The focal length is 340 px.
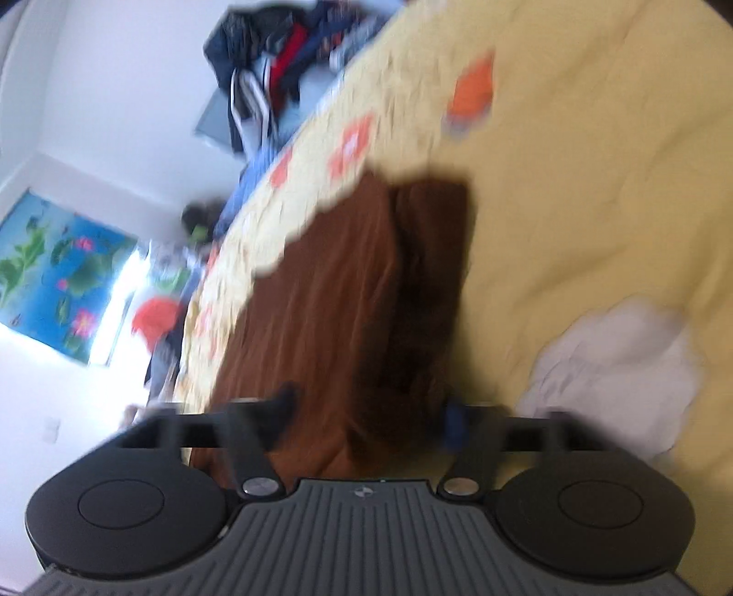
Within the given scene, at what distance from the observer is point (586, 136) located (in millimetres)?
145

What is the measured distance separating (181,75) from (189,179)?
945mm

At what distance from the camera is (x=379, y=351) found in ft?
0.51

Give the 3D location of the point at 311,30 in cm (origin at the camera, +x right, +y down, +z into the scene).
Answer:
(-30.9, -160.2, 148.3)

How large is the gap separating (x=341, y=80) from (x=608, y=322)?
659 mm

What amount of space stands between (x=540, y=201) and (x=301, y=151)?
518 millimetres

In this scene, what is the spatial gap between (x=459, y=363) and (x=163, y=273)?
2588 mm

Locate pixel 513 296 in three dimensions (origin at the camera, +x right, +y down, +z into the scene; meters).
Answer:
(0.076, -0.005, 0.164)

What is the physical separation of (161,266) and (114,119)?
1.35 meters

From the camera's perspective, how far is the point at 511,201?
18.0cm

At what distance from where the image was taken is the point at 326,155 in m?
0.44

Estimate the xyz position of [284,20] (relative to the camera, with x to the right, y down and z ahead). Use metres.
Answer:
(-0.446, -1.587, 1.360)

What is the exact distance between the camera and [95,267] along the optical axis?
2050mm

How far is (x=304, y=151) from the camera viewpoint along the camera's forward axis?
56.1cm

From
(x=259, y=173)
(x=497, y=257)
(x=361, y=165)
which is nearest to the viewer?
(x=497, y=257)

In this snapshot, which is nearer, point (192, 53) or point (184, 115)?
point (192, 53)

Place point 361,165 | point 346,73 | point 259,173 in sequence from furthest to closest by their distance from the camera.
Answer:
point 259,173
point 346,73
point 361,165

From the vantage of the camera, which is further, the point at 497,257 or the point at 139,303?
the point at 139,303

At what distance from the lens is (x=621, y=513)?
1.49 inches

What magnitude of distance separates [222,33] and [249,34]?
0.901 feet

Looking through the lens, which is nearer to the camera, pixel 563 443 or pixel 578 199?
pixel 563 443

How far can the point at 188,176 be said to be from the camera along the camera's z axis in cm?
246.9

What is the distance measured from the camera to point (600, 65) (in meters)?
0.14
